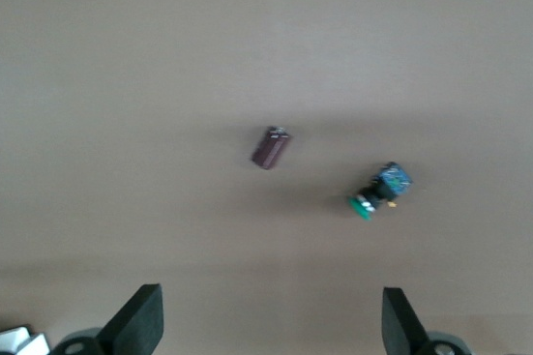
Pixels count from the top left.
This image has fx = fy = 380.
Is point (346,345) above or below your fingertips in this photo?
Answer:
Below
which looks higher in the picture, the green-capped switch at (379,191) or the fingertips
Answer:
The green-capped switch at (379,191)
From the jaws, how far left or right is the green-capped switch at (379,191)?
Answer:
Right by 11.4 cm
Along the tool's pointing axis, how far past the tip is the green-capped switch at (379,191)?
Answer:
31.1 cm
